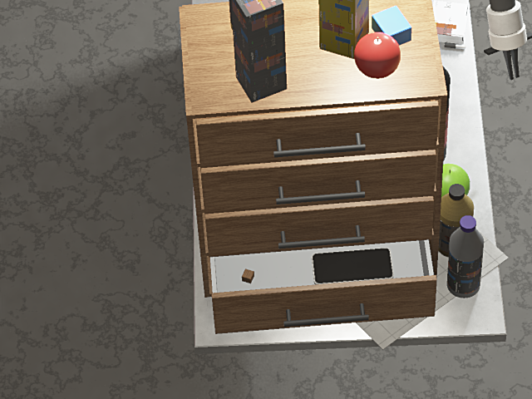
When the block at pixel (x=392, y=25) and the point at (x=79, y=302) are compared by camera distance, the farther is the point at (x=79, y=302).
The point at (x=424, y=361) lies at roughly 16.4 feet from the camera.
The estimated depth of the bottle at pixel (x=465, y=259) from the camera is 12.9 feet.
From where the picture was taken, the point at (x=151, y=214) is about 17.4 feet away.
